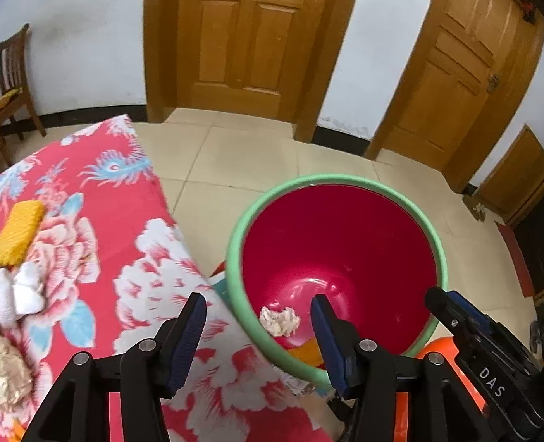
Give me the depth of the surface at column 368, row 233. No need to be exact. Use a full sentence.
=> In camera coordinates, the surface at column 368, row 233 has a depth of 34 centimetres.
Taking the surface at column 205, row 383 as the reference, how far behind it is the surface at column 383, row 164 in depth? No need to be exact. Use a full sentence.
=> The front-to-back separation from the surface at column 205, row 383 back to the surface at column 383, row 164 is 129 centimetres.
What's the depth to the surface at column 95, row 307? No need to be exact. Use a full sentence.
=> From where the picture was taken, the surface at column 95, row 307 is about 13 centimetres away.
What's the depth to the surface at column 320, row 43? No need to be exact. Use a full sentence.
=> The distance between the camera and the surface at column 320, row 43 comes out to 95 centimetres.
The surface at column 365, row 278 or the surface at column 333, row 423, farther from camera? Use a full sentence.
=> In this photo, of the surface at column 365, row 278 and the surface at column 333, row 423, the more distant one is the surface at column 333, row 423.
